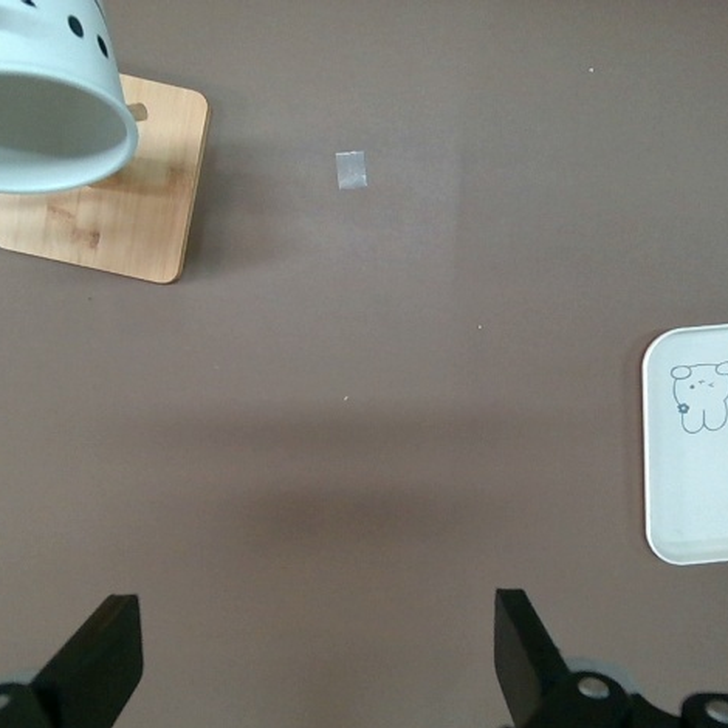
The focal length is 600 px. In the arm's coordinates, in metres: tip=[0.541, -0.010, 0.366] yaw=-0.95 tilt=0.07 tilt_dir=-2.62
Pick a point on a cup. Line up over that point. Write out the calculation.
Cup: at (2, 99)
Going straight down, the gripper lands at: (350, 383)
Offset right in the picture: about -0.148 m
Offset up in the picture: about 0.172 m
Picture right, in the arm's axes = (cos(yaw), sin(yaw)) = (cos(-0.95), sin(-0.95)) = (0.582, -0.813)
Picture up, in the arm's axes = (-sin(yaw), cos(yaw)) = (0.813, 0.582)
Move = offset right * picture right + offset up * picture up = -0.148 * (0.582, -0.813) + 0.172 * (0.813, 0.582) = (0.054, 0.220) m
New position = tip + move = (0.541, -0.010) + (0.054, 0.220) = (0.595, 0.210) m
Distance to move = sqrt(0.054^2 + 0.220^2) = 0.227 m
Lined up already (within 0.02 m)? 0.227 >= 0.02, so no
